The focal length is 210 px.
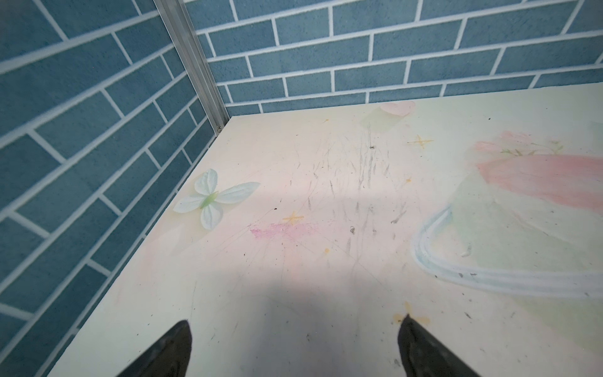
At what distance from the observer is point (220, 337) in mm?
175

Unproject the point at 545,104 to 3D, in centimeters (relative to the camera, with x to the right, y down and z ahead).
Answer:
(33.6, -12.8, 28.4)

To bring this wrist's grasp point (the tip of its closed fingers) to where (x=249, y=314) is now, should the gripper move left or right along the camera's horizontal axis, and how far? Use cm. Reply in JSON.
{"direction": "left", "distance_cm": 3.7}

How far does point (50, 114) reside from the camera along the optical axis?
22.6 centimetres

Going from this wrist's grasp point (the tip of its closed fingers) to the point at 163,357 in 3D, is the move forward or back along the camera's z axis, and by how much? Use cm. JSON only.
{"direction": "back", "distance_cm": 2.1}

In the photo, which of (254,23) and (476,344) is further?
(254,23)

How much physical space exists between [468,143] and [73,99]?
475 millimetres

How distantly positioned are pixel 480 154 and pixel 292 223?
235mm

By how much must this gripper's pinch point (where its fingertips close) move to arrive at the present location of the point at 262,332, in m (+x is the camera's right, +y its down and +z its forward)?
(-0.025, 0.045, 0.077)

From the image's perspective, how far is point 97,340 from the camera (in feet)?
0.631

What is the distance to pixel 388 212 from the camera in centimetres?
22.1

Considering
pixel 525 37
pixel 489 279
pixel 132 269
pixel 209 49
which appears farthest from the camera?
pixel 209 49

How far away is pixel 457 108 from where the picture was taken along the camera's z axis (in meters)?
0.312

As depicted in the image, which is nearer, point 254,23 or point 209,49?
point 254,23

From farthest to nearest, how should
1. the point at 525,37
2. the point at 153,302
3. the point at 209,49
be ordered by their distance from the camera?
the point at 209,49, the point at 525,37, the point at 153,302

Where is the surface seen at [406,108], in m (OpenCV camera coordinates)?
(0.180, -0.145, 0.337)

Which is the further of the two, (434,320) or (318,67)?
(318,67)

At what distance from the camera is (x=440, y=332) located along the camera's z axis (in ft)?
0.490

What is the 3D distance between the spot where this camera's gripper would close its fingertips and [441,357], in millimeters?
55

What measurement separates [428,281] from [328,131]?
0.795ft

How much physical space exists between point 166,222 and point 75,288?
11.8 centimetres

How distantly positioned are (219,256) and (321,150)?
0.193 m

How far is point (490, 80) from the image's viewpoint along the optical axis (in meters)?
0.343

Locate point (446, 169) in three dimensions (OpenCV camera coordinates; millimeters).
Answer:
(177, -39, 244)

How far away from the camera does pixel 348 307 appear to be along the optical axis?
17.1 centimetres

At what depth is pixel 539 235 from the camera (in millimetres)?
180

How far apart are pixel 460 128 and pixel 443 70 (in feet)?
0.413
